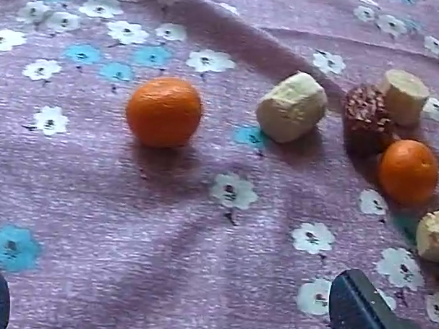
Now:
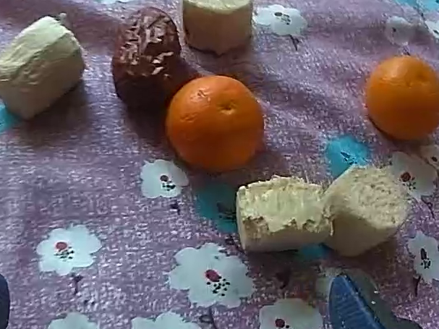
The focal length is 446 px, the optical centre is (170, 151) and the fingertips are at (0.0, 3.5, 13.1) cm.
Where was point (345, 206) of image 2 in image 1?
out of view
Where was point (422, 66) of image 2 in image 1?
out of view
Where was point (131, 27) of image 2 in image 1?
[359, 95]
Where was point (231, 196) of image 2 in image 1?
[414, 221]
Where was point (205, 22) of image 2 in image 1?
[400, 102]
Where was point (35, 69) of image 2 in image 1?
[302, 109]
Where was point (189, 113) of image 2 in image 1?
[401, 161]
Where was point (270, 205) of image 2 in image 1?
out of view
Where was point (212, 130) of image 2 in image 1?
[412, 175]
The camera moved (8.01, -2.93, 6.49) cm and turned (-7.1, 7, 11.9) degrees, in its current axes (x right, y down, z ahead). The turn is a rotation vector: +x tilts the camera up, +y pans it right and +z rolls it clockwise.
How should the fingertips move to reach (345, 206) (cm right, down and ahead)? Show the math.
Same point in image 1: out of view, so can't triangulate
Estimated depth ≈ 13.4 cm
Right of the camera ≈ 5.6 cm
Down from the camera ≈ 1.8 cm
Offset = (right, down, depth) - fingertips = (5.6, 1.8, 13.4) - (0.0, 3.5, 13.1) = (5.6, -1.7, 0.3) cm
Would closing now pinch that exact spot? no
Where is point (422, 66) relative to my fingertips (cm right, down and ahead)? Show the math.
Same point in image 1: out of view, so can't triangulate
Estimated depth ≈ 16.2 cm
Right of the camera ≈ 10.5 cm
Down from the camera ≈ -3.5 cm
Offset = (right, down, depth) - fingertips = (10.5, -3.5, 16.2) - (0.0, 3.5, 13.1) = (10.5, -7.0, 3.1) cm
Would closing now pinch that exact spot? no
